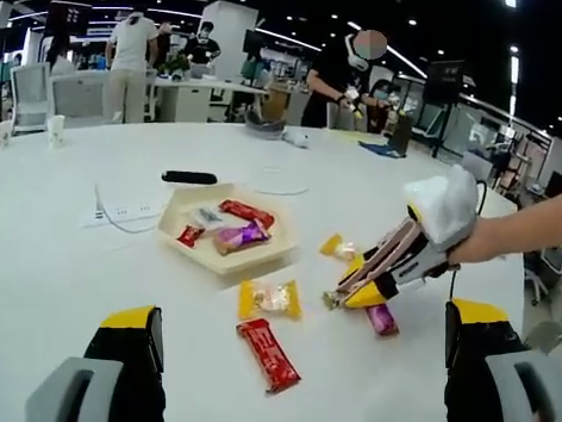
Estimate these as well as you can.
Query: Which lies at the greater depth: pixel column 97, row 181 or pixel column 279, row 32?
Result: Pixel column 279, row 32
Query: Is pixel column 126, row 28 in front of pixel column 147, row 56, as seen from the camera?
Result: Yep
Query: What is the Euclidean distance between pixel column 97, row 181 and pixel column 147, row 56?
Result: 2.108 meters
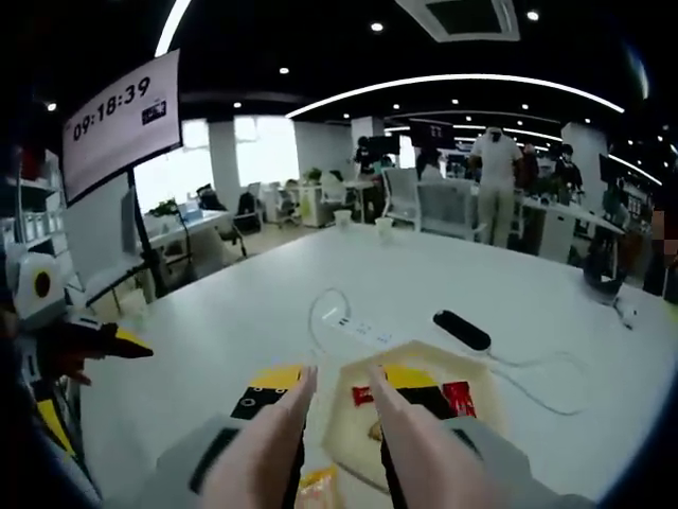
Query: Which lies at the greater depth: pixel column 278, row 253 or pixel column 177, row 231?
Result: Pixel column 177, row 231
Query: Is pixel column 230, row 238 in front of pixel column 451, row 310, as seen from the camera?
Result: Nope
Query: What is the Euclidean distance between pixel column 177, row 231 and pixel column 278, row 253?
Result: 1.525 meters
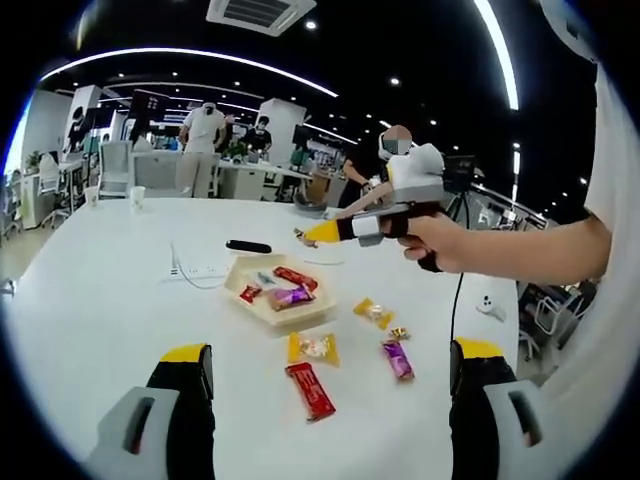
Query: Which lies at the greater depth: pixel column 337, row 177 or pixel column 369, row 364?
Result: Pixel column 337, row 177
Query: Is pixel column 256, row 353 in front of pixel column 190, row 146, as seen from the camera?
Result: Yep
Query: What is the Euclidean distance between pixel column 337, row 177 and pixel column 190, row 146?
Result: 3.438 meters
